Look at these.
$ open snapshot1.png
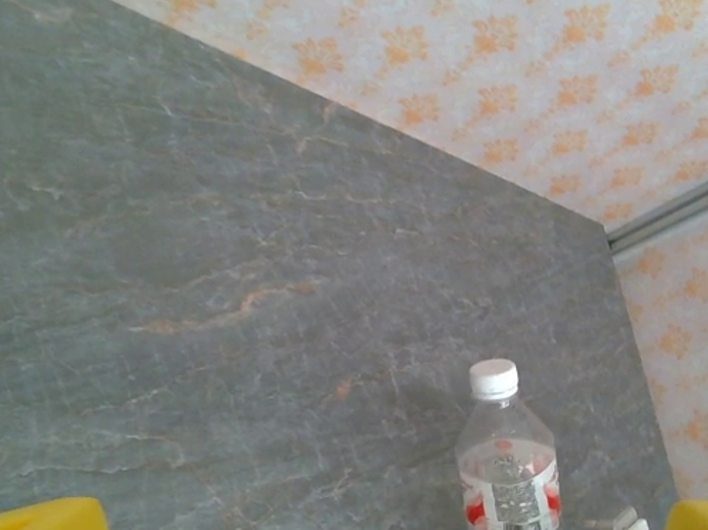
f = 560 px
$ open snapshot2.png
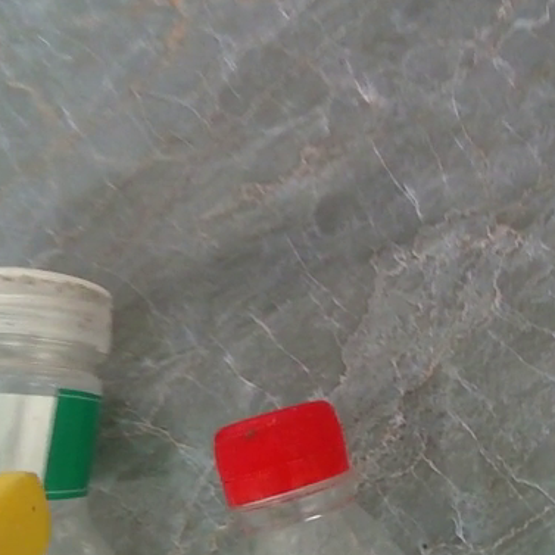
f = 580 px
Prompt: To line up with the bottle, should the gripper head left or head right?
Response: left

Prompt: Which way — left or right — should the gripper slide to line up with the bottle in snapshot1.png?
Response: right

